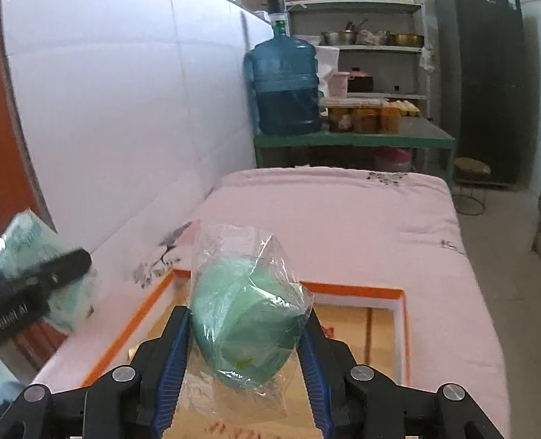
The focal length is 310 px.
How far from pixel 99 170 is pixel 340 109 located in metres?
0.990

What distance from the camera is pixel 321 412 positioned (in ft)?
0.218

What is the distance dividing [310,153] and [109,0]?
1.371 meters

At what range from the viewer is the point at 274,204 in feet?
2.069

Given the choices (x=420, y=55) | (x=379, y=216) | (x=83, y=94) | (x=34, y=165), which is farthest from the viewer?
(x=420, y=55)

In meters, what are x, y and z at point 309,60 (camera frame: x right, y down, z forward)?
(0.161, -0.621, 1.096)

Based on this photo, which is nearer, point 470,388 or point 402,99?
point 470,388

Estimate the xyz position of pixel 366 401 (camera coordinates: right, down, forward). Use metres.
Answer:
(0.023, 0.042, 0.062)

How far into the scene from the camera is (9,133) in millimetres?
252

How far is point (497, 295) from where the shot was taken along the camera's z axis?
1.020 metres

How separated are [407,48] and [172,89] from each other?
190.8 centimetres

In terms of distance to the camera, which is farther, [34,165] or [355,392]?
[34,165]

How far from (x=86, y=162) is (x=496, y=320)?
1337 mm

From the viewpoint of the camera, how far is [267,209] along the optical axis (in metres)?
0.614

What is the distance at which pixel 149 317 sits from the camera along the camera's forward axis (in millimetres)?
349

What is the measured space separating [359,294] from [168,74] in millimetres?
569

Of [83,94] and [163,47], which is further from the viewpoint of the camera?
[163,47]

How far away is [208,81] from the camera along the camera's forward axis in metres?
0.792

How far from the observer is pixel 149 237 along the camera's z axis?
0.547 metres

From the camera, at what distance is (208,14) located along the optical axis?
30.24 inches

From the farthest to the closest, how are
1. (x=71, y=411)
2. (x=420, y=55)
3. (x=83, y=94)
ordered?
1. (x=420, y=55)
2. (x=83, y=94)
3. (x=71, y=411)

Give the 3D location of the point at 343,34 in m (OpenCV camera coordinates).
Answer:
(0.546, -1.329, 1.905)

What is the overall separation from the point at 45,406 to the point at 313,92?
1.269m
